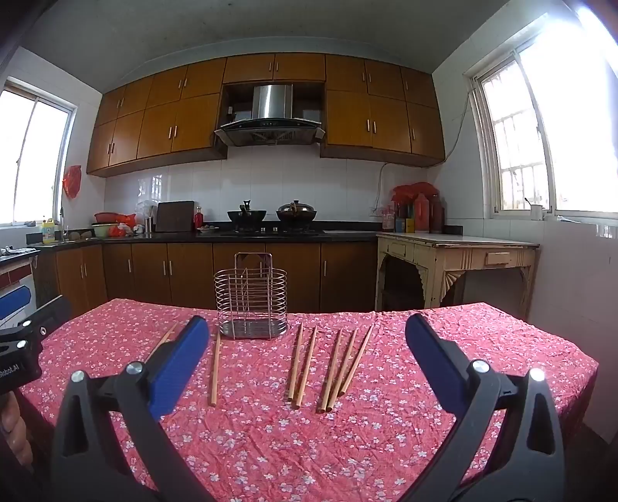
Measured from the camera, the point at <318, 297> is 1.6 metres away.
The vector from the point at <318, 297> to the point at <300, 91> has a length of 1.8 metres.
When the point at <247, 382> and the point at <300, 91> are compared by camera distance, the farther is the point at <300, 91>.
